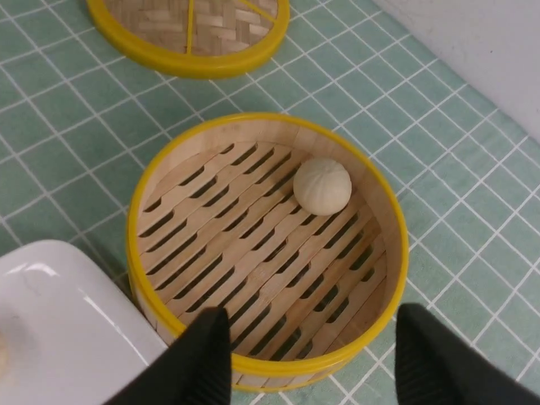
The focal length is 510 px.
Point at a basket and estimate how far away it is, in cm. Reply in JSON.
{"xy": [301, 271], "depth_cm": 43.3}
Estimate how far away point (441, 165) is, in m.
0.566
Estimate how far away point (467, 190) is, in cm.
55.5
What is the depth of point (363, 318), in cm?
40.9
